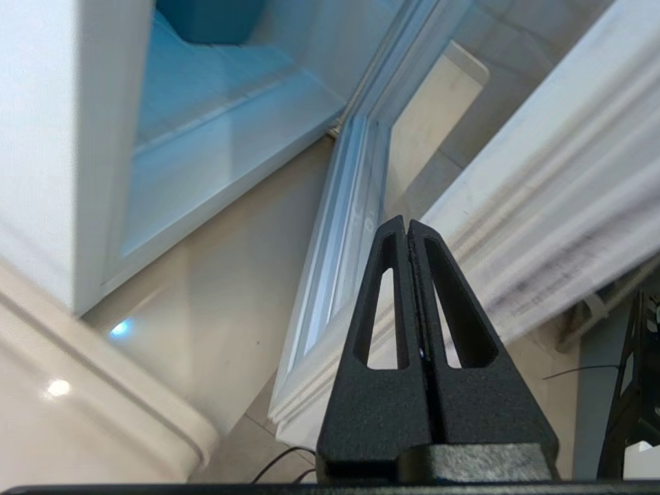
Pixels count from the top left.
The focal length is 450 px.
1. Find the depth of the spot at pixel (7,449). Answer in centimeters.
26.2 cm, roughly.
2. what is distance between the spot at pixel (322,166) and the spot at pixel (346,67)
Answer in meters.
Estimated: 0.110 m.
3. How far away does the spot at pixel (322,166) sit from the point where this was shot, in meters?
Around 0.517 m.
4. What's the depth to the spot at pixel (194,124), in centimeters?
Roughly 39.9 cm.
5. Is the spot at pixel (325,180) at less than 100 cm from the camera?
yep
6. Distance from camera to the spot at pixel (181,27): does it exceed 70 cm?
nope
